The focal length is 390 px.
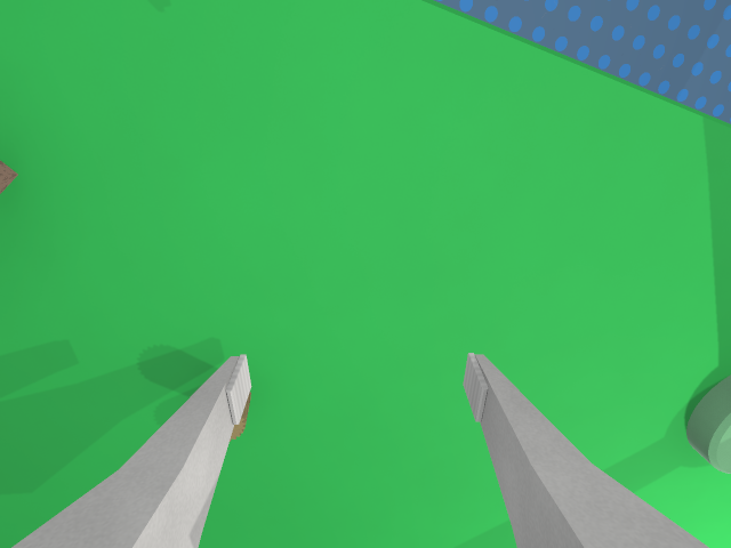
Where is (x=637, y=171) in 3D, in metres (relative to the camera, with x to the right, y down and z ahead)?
(0.132, -0.050, 0.188)

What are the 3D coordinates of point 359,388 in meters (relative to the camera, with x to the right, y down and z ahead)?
(-0.004, 0.066, 0.223)

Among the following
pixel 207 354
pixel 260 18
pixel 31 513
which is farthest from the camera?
pixel 31 513

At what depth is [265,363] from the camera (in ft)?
0.681

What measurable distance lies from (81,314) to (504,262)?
20.7cm

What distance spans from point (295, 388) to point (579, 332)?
0.550ft

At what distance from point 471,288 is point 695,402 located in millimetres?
199

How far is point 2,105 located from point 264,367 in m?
0.152

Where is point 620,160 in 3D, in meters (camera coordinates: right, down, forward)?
(0.122, -0.054, 0.185)

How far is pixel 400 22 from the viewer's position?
0.149 meters

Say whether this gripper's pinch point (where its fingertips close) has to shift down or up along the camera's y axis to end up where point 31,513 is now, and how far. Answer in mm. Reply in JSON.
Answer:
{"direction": "down", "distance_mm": 112}

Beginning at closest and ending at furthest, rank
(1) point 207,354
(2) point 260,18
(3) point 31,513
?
(2) point 260,18
(1) point 207,354
(3) point 31,513

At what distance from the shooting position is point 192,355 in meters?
0.200

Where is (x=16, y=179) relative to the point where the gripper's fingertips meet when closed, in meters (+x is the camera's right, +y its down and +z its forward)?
(-0.137, -0.068, 0.031)

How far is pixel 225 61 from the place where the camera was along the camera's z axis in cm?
14.7

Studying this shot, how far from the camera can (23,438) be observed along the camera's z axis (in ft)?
0.682

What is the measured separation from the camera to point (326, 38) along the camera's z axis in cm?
14.8

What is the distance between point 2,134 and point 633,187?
27.4cm

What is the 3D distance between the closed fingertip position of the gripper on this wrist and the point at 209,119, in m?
0.114

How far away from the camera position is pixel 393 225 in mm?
184

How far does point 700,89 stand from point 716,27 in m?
0.129

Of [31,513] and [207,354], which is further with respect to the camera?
[31,513]

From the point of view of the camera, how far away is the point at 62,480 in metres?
0.223

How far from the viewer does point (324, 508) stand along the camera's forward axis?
0.264 m

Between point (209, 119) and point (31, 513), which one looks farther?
point (31, 513)
